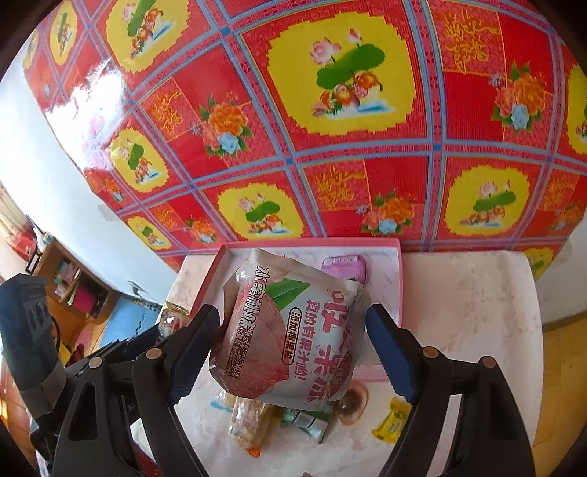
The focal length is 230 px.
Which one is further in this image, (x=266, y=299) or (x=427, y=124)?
(x=427, y=124)

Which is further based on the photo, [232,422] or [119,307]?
[119,307]

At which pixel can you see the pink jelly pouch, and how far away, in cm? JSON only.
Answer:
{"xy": [290, 330], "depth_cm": 9.2}

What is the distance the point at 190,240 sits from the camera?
1.287 feet

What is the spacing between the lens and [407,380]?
0.203 feet

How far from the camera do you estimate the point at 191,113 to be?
0.613ft

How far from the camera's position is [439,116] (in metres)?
0.137

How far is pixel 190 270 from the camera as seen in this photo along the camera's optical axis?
1.343ft

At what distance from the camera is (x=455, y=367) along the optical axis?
0.194ft

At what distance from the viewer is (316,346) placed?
9.1 cm

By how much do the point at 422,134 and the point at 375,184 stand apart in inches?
2.96

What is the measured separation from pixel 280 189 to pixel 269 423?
26.4cm

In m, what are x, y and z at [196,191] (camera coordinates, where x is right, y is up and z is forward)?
(-0.137, 0.075, 0.286)

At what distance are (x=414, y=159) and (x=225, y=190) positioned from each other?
0.731 feet

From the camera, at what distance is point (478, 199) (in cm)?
18.3

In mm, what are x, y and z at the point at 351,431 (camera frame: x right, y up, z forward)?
(58, -191, 167)

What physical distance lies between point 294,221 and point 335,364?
0.223 meters
